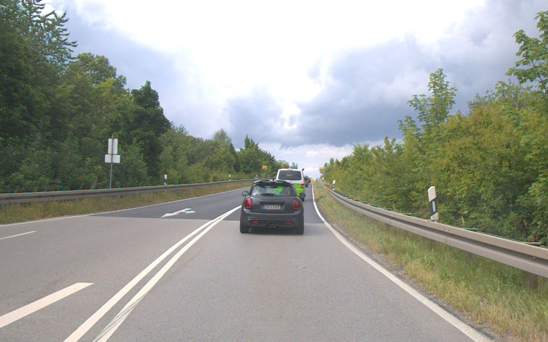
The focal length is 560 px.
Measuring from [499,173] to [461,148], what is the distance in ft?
6.69

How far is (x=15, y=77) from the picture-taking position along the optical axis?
31405 millimetres

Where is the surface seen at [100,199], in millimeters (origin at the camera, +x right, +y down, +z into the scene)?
(-7076, 1097, 23240)

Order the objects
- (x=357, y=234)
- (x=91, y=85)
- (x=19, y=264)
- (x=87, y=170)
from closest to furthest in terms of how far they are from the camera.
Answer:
(x=19, y=264) → (x=357, y=234) → (x=87, y=170) → (x=91, y=85)

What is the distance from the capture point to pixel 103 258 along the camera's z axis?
34.5 ft

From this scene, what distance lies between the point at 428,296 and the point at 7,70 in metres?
29.1

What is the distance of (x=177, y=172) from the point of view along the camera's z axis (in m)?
41.4

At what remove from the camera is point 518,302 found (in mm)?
6177

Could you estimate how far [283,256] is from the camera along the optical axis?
1078cm

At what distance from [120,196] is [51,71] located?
52.6 feet

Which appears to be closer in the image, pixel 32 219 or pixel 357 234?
pixel 357 234

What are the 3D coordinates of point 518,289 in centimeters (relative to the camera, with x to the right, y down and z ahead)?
(299, 138, 675)

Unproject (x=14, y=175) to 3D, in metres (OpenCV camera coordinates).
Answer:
(-9.52, 0.15, 20.96)

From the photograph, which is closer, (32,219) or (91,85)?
(32,219)

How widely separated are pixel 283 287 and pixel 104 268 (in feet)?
10.8

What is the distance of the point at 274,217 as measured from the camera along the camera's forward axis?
1446 centimetres

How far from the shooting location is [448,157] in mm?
13972

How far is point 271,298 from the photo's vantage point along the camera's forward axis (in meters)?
7.07

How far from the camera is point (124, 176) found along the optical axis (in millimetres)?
31607

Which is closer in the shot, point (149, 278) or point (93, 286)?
point (93, 286)

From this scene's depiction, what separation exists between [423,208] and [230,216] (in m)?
7.68

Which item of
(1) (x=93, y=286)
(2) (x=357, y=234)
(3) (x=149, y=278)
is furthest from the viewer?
(2) (x=357, y=234)

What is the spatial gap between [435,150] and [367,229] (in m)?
3.32
